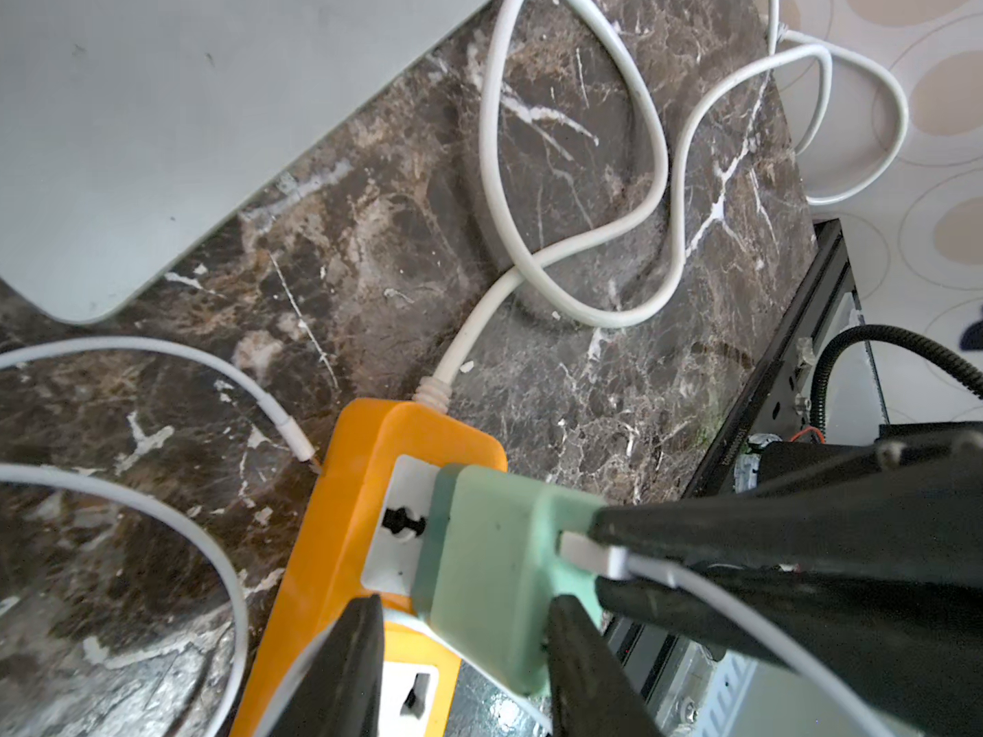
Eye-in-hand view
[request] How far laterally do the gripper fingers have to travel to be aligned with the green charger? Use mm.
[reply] right by 7 millimeters
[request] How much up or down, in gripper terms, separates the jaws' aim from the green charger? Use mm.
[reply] up by 3 millimeters
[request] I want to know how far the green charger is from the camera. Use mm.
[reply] 102 millimeters
